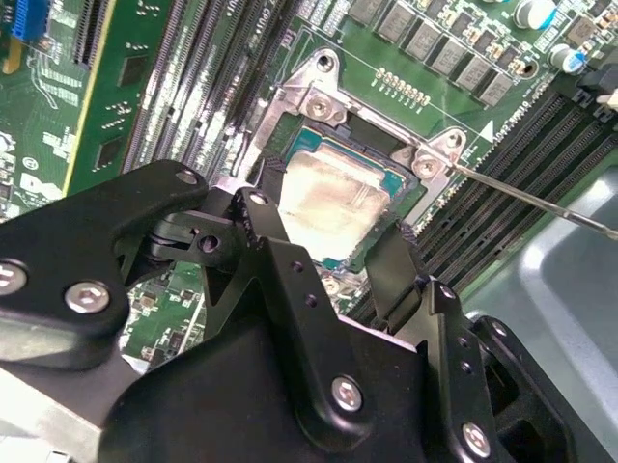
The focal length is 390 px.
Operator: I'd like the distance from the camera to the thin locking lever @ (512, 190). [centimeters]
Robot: ~11.6 cm
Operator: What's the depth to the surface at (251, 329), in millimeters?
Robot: ~74 mm
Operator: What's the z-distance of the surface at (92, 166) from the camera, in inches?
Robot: ~4.8 in
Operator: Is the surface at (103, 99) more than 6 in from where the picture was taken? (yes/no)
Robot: no
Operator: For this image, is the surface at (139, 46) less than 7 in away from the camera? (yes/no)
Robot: yes
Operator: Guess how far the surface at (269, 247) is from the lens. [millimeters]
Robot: ~87 mm
